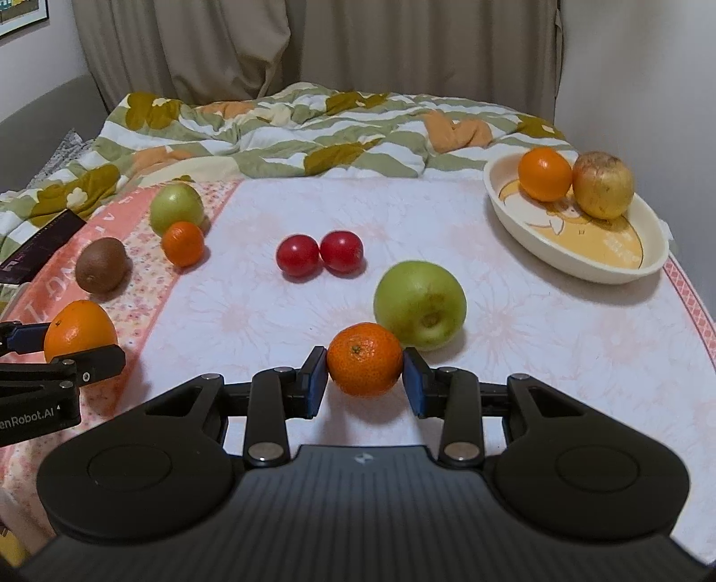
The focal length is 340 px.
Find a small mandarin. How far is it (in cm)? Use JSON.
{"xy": [365, 358], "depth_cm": 12.7}
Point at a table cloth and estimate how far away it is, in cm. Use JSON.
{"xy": [537, 358], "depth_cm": 18.5}
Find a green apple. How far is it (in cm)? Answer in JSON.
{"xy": [421, 305], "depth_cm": 16.9}
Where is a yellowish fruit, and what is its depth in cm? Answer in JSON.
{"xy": [603, 184], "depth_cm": 24.1}
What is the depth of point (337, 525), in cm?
3.9
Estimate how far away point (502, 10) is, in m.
0.940
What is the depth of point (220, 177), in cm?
70.8
